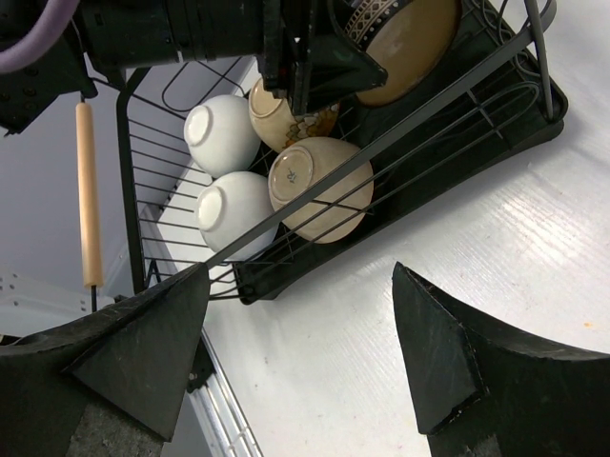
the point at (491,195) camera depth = 15 in
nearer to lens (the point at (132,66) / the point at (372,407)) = the point at (132,66)
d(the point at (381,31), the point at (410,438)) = 15 in
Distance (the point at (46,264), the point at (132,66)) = 27 in
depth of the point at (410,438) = 15 in
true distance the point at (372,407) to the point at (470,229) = 9 in
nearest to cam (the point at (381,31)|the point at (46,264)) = the point at (381,31)
